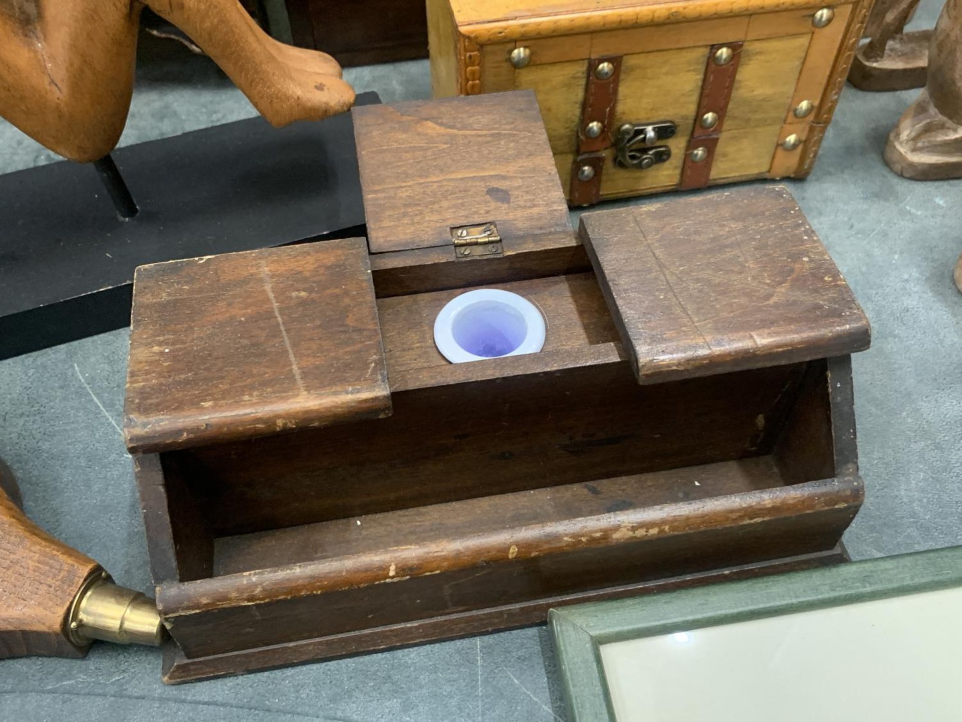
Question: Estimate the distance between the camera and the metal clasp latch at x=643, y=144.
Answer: 61.3 centimeters

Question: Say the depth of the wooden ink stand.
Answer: 48.4 centimeters

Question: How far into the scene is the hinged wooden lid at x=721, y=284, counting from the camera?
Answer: 45.3 centimeters

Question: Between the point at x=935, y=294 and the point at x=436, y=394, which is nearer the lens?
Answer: the point at x=436, y=394

